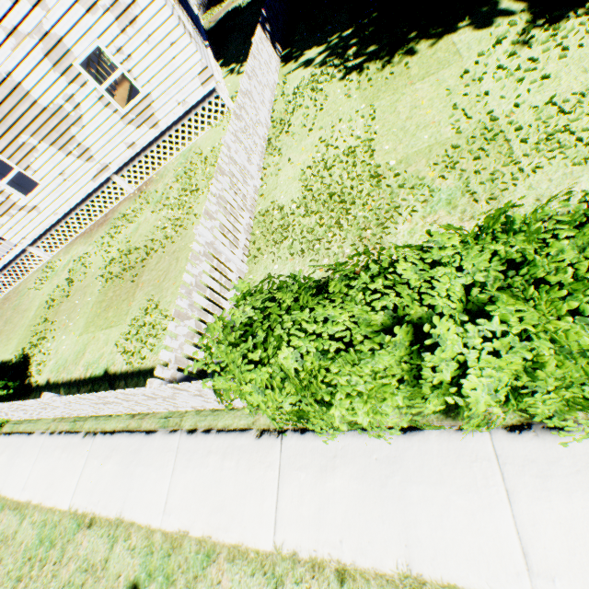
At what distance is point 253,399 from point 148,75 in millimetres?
11024

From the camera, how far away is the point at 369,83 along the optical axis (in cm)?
678

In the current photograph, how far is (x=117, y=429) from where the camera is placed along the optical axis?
204 inches

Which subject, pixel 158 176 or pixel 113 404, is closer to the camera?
pixel 113 404

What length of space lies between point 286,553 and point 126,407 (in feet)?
10.5

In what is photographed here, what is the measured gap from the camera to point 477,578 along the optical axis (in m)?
2.31

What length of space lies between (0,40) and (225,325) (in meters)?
11.2

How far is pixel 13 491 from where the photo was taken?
5.81 m

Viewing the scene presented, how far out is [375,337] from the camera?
1.85m

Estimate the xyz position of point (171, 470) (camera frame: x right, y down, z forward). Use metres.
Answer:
(-1.76, 2.52, 4.21)

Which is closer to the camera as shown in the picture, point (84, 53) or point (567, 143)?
point (567, 143)

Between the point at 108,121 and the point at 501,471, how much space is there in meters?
12.8

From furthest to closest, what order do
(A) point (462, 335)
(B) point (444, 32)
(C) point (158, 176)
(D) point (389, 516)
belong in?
(C) point (158, 176) → (B) point (444, 32) → (D) point (389, 516) → (A) point (462, 335)

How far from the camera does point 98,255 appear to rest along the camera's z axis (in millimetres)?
10047

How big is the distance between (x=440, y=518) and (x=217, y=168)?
19.3ft

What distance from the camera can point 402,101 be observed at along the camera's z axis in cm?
584

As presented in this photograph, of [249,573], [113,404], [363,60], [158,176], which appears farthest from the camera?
[158,176]

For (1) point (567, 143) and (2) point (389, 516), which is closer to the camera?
(2) point (389, 516)

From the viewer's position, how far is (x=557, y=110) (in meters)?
4.05

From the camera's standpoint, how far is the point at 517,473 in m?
2.47

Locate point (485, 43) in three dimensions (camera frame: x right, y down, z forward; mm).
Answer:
(3536, -4644, 5453)

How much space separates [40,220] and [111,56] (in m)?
6.70

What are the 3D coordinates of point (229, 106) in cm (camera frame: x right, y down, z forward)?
(-224, -651, 1018)
